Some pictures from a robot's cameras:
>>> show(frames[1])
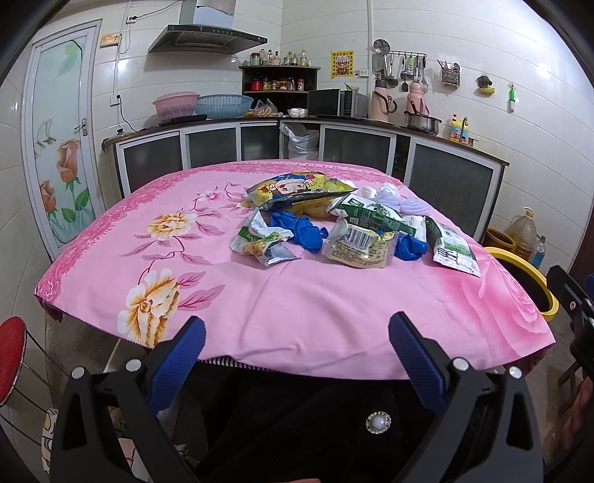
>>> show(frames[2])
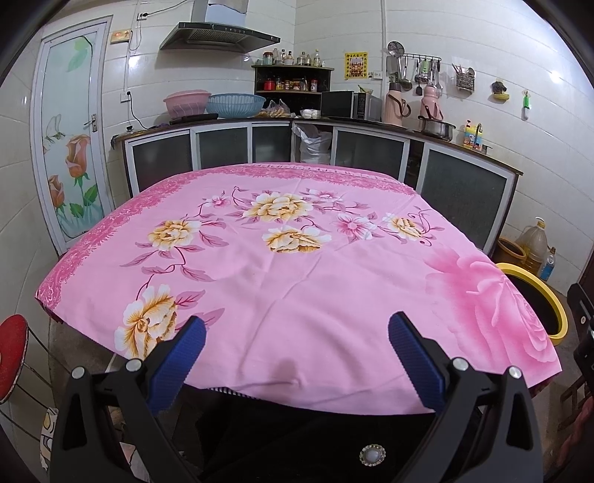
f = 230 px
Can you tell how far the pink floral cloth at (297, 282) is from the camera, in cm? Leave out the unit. 24.7
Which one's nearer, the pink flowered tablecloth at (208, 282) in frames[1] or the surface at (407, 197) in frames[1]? pink flowered tablecloth at (208, 282) in frames[1]
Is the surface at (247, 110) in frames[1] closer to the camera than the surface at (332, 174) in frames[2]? no
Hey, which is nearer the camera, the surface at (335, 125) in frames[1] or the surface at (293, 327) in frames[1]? surface at (293, 327) in frames[1]
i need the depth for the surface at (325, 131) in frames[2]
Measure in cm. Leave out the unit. 168.7
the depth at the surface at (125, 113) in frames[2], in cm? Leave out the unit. 113.9
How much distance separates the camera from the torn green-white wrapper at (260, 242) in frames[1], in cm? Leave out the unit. 24.3
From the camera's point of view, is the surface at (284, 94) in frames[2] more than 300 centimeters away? no
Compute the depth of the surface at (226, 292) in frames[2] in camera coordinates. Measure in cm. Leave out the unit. 22.5
